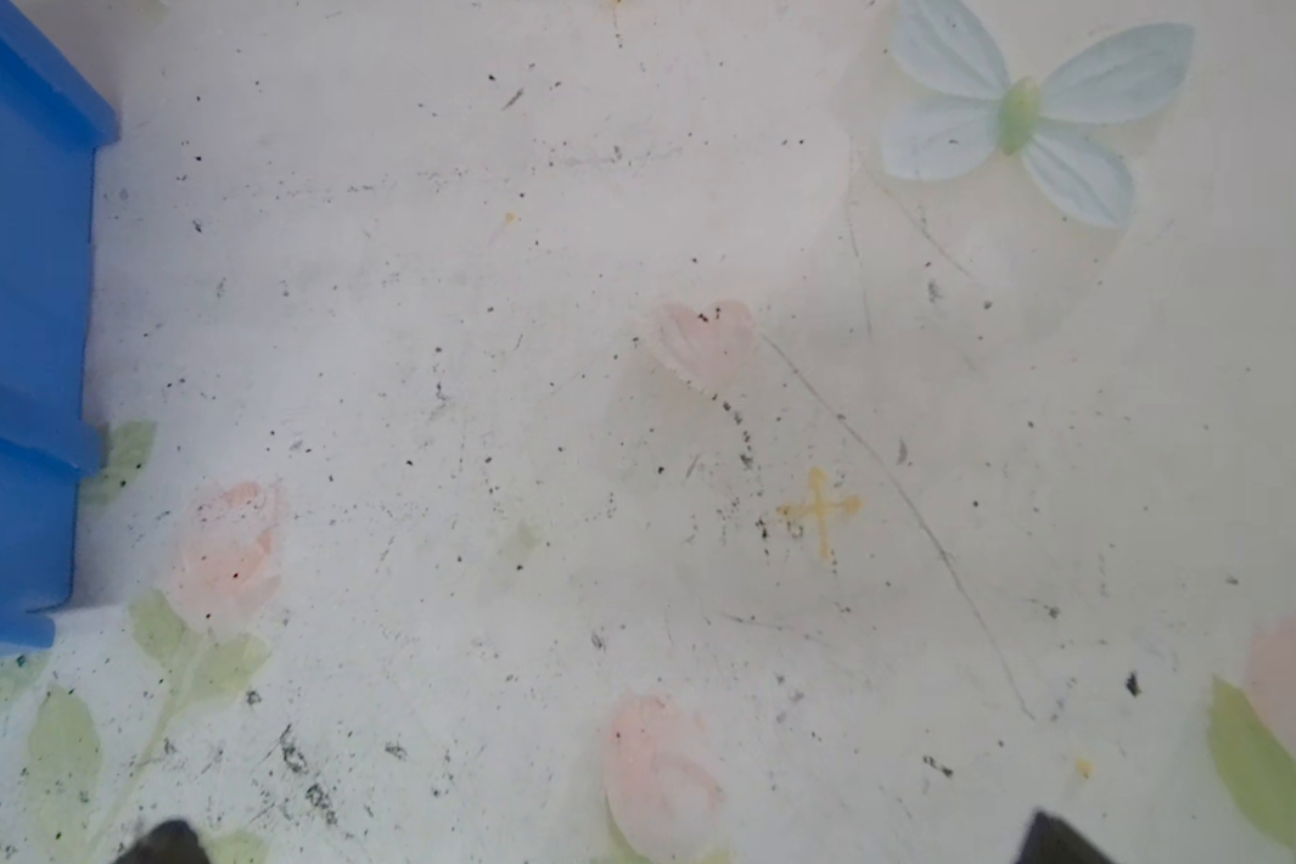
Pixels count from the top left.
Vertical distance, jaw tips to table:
6 in
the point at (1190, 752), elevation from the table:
0 in
